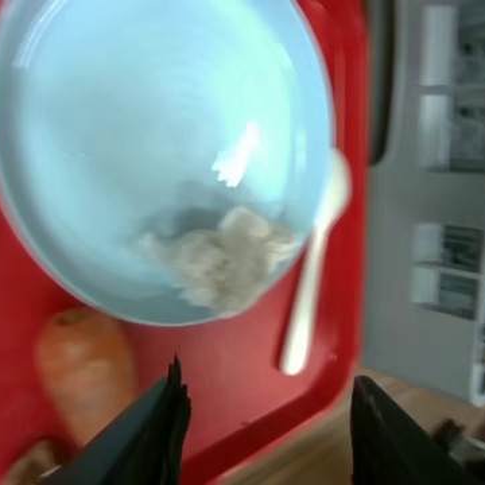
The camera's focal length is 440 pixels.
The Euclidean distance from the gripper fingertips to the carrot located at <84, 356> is 10.7 cm.
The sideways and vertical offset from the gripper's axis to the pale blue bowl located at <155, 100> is 5.4 cm to the left and 4.2 cm up.
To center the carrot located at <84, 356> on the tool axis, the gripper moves 7.3 cm to the left and 4.4 cm down.
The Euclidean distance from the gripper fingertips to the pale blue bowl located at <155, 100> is 16.3 cm.
